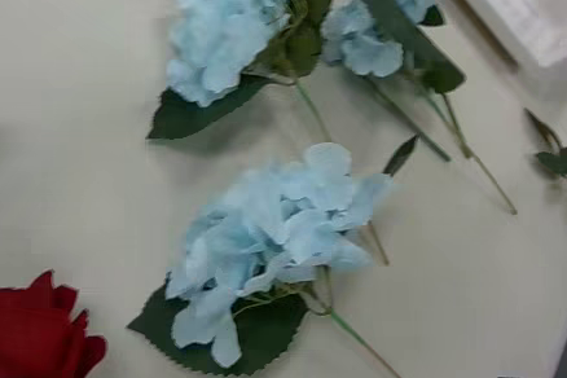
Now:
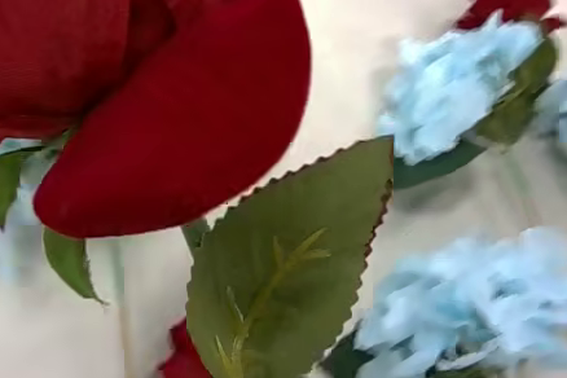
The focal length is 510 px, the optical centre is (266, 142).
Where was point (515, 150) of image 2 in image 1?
[307, 79]
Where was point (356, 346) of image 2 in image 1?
[168, 296]
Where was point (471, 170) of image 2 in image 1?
[267, 105]
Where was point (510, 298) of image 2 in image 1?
[301, 213]
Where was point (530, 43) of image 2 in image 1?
out of view
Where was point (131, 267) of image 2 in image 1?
out of view
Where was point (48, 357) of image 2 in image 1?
out of view
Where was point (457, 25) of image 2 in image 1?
out of view
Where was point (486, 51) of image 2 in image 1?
out of view
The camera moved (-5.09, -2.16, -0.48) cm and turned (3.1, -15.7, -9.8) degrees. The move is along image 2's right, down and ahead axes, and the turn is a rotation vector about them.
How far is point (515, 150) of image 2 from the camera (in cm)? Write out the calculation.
Match in image 1: (307, 79)
Lens distortion: small
Without the rotation = (307, 79) rotated by (-3.1, 15.7, 9.8) degrees = (462, 125)
Disparity in x = 462 - 515 = -53 px
Pixels from centre = 462 - 266 = 196 px
Depth = (focal length * move right - pixels from centre * move ahead) / disparity = (510 * (-5.09) - 196 * (-0.48)) / (-53) = (-2595.9 - (-94.08)) / (-53) = -2501.82 / (-53) = 47.2 cm
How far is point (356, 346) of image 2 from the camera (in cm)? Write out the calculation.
Match in image 1: (168, 296)
Lens distortion: small
Without the rotation = (168, 296) rotated by (-3.1, 15.7, 9.8) degrees = (281, 316)
Disparity in x = 281 - 356 = -75 px
Pixels from centre = 281 - 266 = 15 px
Depth = (focal length * move right - pixels from centre * move ahead) / disparity = (510 * (-5.09) - 15 * (-0.48)) / (-75) = (-2595.9 - (-7.2)) / (-75) = -2588.7 / (-75) = 34.5 cm
